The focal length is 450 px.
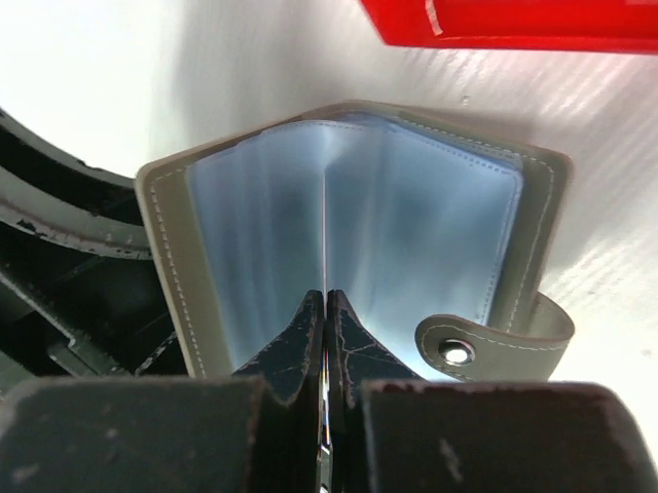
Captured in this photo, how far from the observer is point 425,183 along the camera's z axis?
0.472 feet

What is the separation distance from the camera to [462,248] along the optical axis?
146 mm

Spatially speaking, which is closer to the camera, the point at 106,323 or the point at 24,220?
the point at 24,220

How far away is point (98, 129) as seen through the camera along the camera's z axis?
0.247 m

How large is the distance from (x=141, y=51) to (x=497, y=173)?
165 millimetres

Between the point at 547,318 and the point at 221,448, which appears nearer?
the point at 221,448

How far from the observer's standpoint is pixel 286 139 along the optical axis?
0.140 metres

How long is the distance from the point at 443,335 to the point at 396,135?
6.6cm

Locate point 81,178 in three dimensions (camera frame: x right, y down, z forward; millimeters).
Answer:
(-84, -23, 151)

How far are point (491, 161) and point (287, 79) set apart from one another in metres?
0.082

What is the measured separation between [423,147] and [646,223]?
0.068 meters

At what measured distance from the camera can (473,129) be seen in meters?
0.139

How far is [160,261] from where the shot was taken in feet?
0.388

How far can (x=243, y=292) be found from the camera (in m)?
0.149

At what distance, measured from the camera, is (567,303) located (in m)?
0.152

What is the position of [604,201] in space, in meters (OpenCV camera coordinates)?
(0.081, -0.013, 0.130)

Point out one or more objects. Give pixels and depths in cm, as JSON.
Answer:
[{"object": "thin credit card", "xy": [325, 248], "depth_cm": 16.3}]

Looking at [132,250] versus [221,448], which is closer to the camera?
[221,448]
